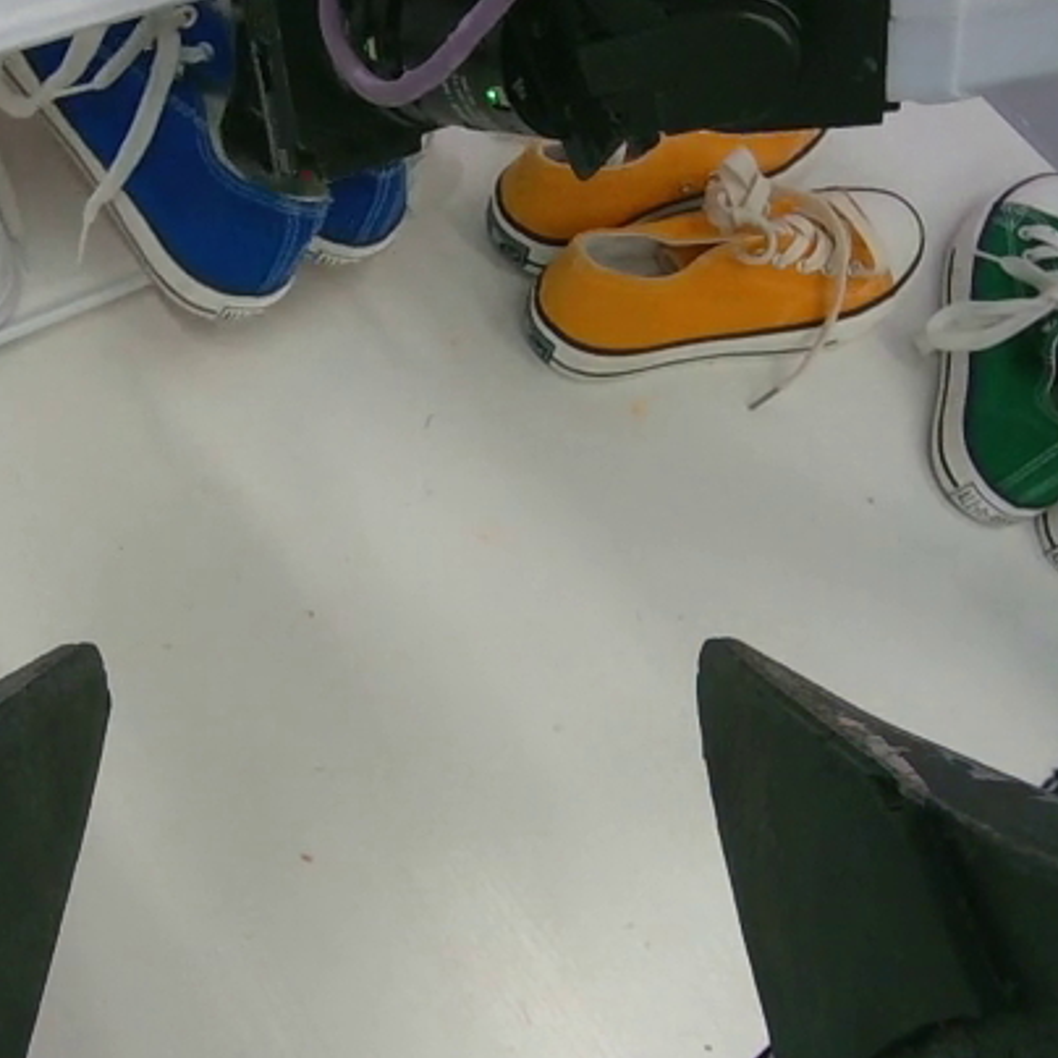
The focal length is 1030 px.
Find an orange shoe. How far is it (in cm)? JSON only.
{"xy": [771, 271], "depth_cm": 52.3}
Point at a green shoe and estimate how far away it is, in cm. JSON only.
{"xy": [1027, 336], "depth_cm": 55.7}
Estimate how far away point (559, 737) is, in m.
0.450
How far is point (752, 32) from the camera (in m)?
0.245
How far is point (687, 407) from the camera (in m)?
0.540
